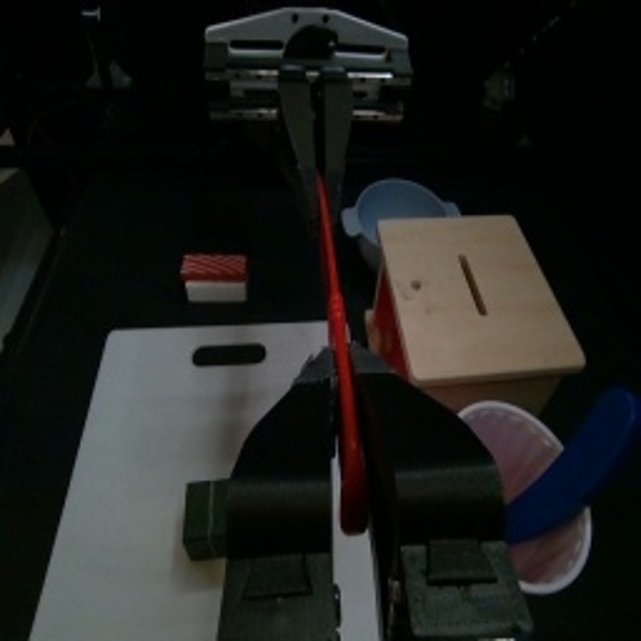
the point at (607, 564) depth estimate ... 33.7 cm
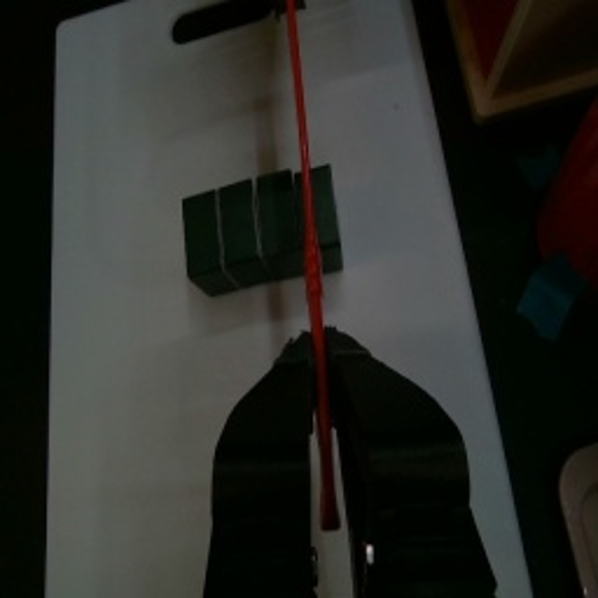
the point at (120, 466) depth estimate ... 23.1 cm
